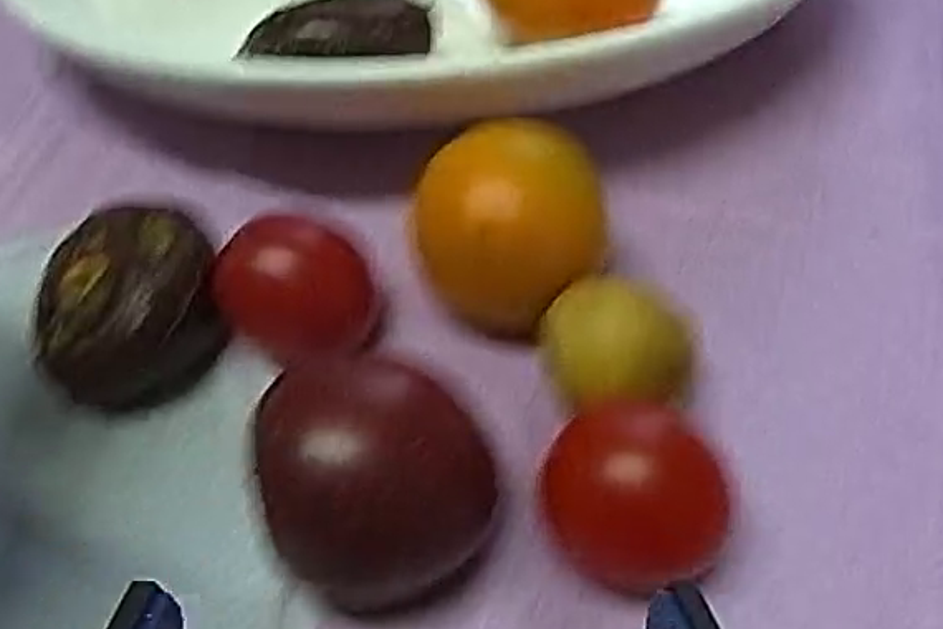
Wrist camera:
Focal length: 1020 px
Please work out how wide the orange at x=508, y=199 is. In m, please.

0.037 meters

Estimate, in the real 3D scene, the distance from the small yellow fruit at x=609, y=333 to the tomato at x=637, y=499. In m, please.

0.032 meters

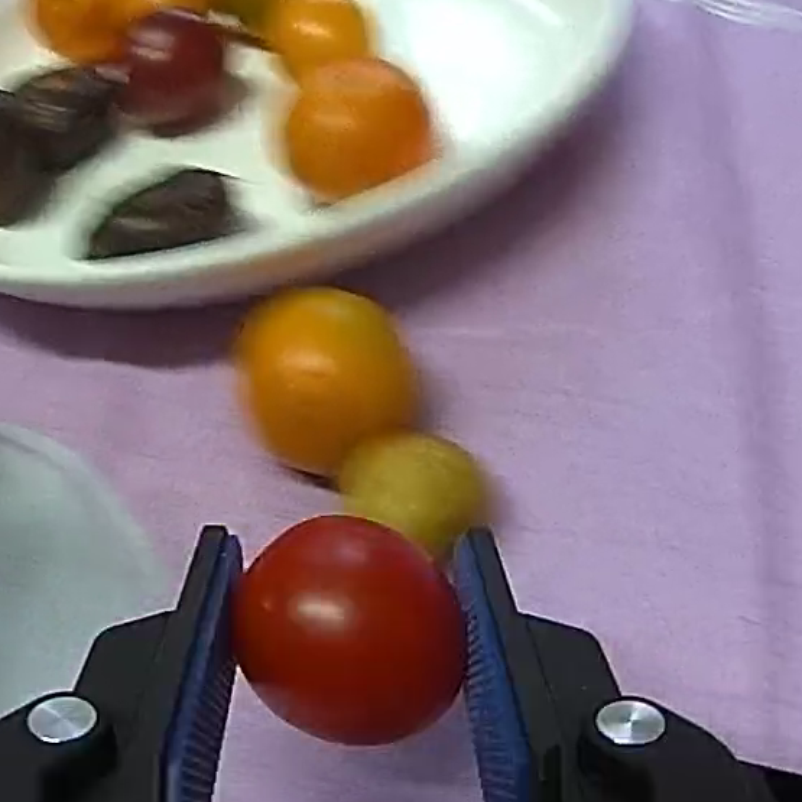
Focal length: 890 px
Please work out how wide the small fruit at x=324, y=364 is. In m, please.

0.035 meters

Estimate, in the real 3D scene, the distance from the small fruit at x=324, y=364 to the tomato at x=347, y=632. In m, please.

0.078 meters

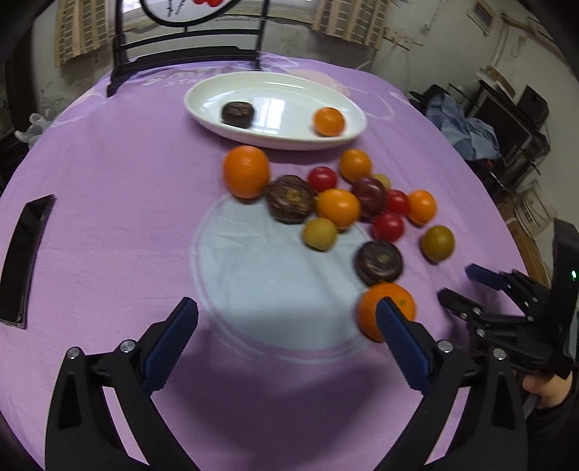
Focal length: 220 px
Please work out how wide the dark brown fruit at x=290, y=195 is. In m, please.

0.039 meters

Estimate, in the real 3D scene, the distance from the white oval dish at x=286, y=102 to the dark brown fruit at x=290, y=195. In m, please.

0.224 meters

